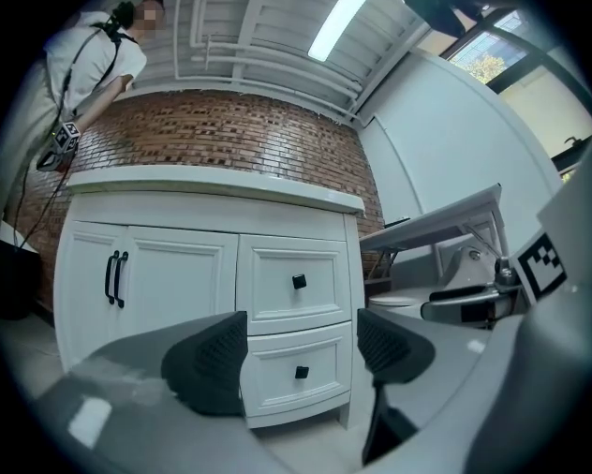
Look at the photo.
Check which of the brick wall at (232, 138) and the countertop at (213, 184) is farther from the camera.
the brick wall
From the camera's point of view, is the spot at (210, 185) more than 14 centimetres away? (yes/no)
yes
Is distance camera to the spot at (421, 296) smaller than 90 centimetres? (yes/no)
yes
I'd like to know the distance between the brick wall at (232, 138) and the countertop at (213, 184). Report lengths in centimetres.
96.4 centimetres
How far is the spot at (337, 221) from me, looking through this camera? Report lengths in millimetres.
403 millimetres
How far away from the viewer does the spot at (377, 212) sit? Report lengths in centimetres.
114.8 centimetres
